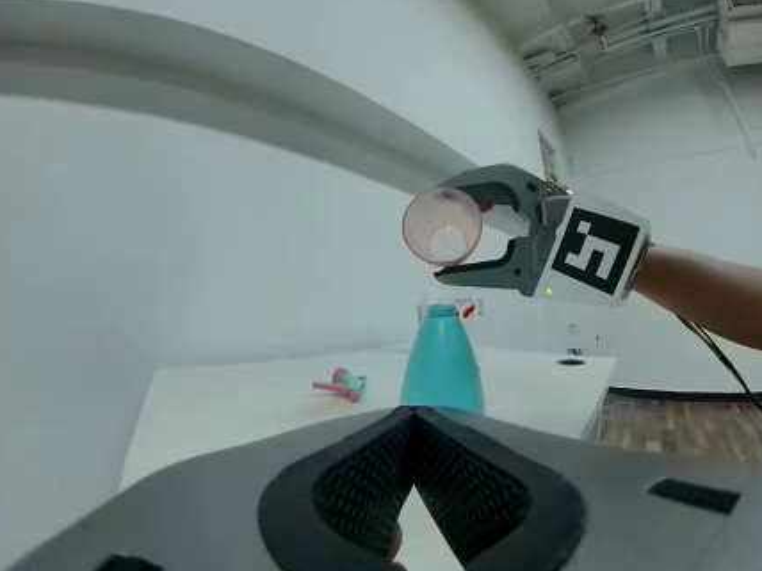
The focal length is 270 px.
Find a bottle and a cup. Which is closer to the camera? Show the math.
Bottle: pixel (444, 356), depth ≈ 21.4 cm
Cup: pixel (440, 226), depth ≈ 26.8 cm
Compare the depths: 21.4 < 26.8
Closer: bottle
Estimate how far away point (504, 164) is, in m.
0.237
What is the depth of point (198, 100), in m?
0.499
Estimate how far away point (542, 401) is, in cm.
33.8
